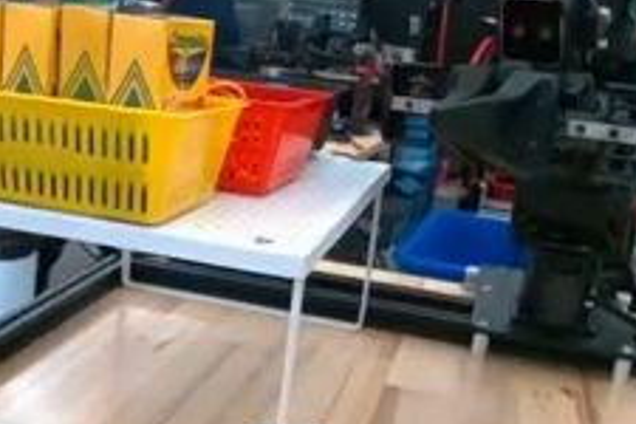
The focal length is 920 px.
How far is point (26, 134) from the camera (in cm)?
44.9
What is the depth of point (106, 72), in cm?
44.7
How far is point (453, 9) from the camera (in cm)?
375.7
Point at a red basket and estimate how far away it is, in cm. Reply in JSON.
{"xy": [284, 114], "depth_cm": 52.9}
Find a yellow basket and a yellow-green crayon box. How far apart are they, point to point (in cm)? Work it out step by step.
Yellow basket: pixel (32, 151), depth ≈ 45.1 cm
Yellow-green crayon box: pixel (32, 12), depth ≈ 44.4 cm
Offset across the image ≈ 6.6 cm
Depth offset = 45.1 - 44.4 = 0.7 cm
Total distance = √(offset across the image² + depth offset²) = √(6.6² + 0.7²) = 6.6 cm
